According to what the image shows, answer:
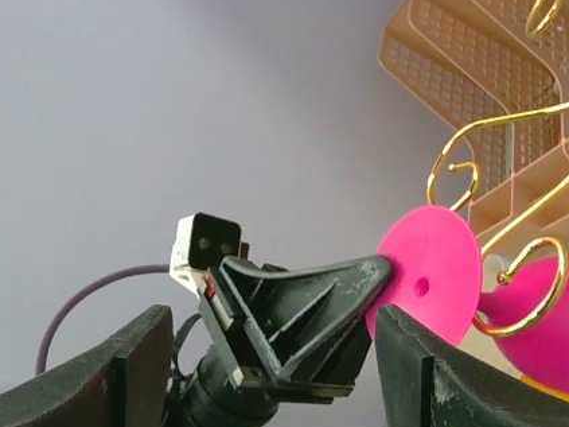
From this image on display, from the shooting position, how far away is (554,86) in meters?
0.810

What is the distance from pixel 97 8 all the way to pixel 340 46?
37.4cm

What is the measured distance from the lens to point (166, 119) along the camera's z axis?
0.817 metres

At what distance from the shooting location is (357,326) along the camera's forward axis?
10.66 inches

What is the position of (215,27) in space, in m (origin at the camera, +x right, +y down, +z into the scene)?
(-0.105, -0.282, 0.831)

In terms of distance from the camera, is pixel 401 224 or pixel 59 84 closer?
pixel 401 224

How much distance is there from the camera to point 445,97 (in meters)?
0.832

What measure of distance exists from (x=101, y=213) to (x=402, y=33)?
53.8cm

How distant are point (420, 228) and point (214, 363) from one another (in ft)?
0.497

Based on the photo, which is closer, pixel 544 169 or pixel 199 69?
pixel 544 169

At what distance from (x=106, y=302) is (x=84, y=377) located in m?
0.757

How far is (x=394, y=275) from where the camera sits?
26.0 cm

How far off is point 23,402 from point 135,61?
2.610ft

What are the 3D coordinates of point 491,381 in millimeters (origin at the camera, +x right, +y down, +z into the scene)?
(36, 29, 89)

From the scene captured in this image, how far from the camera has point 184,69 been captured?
32.39 inches

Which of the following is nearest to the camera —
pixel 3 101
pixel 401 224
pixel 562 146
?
pixel 401 224

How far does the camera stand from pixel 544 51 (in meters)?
0.708

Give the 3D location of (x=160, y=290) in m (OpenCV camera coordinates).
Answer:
(-0.193, 0.120, 0.816)

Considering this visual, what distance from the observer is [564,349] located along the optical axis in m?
0.265

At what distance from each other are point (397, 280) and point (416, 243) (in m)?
0.021

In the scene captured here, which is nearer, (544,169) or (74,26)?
(544,169)

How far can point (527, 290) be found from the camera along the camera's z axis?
0.267 m

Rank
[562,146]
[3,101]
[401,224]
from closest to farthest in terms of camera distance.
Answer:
[401,224], [562,146], [3,101]
